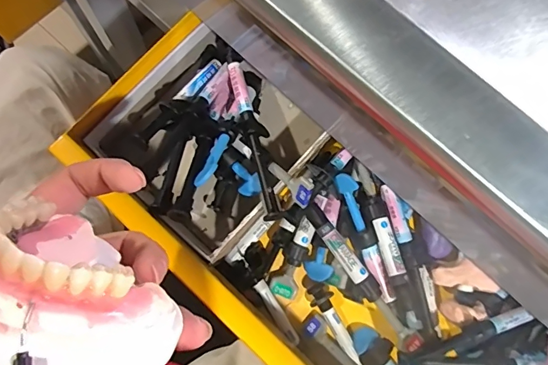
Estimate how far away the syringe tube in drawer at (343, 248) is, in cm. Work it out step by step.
Edge pixels: (308, 207), (376, 300)
Actual size ≈ 8.1 cm
Size in pixels = √((376 - 308)² + (300 - 207)²) = 115 px
Focal length ≈ 430 px
Distance from the camera = focal length × actual size / size in pixels = 430 × 8.1 / 115 = 30.3 cm
